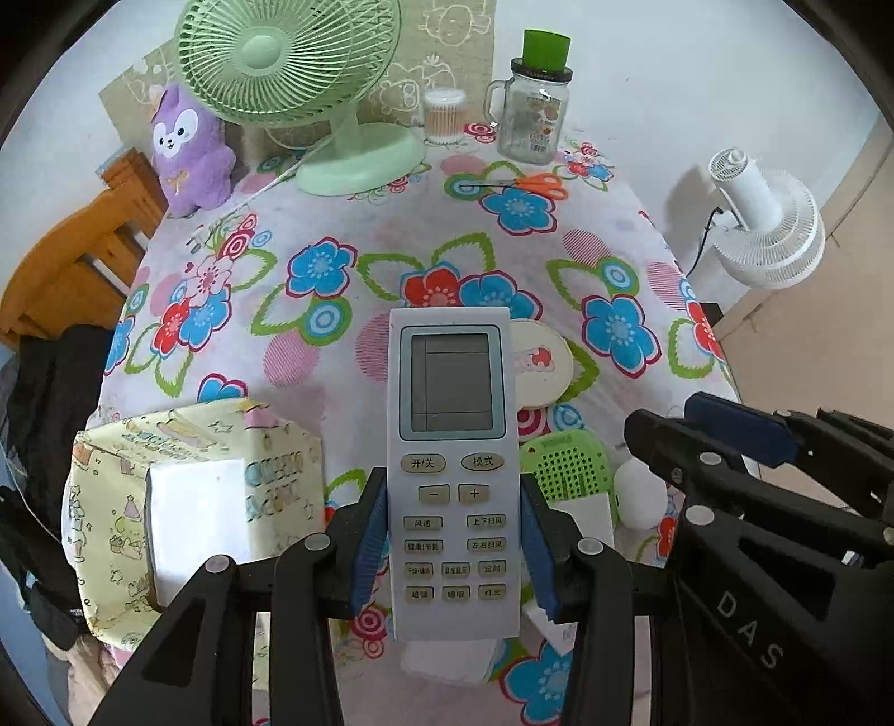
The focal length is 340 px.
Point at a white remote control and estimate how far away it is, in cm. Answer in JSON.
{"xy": [451, 379], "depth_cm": 11.4}
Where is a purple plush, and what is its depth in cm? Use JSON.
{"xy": [194, 167], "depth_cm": 28.6}
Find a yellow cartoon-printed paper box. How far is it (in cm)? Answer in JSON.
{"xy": [166, 439], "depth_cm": 16.5}
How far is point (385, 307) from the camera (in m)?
0.282
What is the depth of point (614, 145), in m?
0.457
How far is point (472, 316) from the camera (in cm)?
11.9
